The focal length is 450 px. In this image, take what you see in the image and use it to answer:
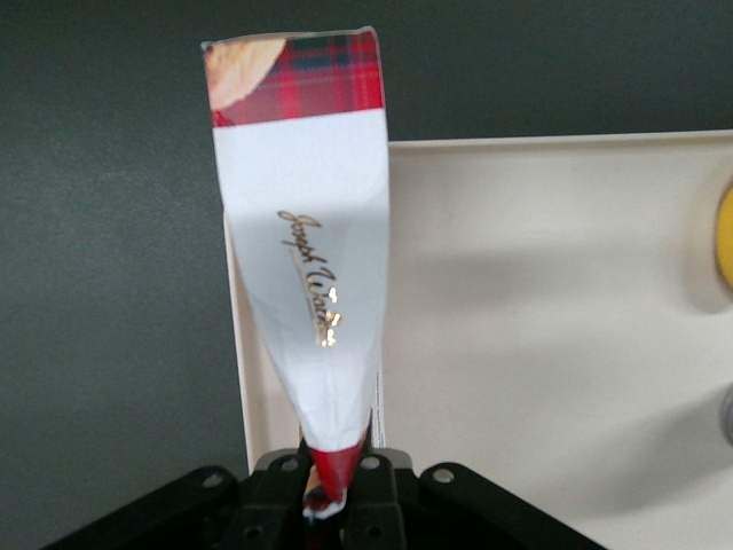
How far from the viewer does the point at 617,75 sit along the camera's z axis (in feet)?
0.794

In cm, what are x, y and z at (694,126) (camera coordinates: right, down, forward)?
(18.5, -8.8, 25.1)

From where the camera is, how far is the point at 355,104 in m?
0.108

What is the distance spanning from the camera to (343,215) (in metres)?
0.110

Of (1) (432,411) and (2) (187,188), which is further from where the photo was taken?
(1) (432,411)

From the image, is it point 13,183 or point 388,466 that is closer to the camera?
point 388,466

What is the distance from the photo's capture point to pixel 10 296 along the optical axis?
218mm

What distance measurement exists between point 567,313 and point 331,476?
0.611 feet

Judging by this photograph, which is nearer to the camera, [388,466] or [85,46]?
[388,466]

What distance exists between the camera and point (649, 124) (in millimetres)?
248

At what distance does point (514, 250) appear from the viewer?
0.245 meters

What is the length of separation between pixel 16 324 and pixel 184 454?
106mm

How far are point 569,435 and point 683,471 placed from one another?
8.0 cm

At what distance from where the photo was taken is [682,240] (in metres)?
0.254

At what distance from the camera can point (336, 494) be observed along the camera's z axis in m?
0.114

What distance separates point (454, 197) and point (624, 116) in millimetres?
108

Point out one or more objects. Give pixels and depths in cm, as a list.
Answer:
- red cookie box (304,252): 11.0 cm

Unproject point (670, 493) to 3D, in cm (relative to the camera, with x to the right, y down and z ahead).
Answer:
(18.5, 13.1, 27.2)
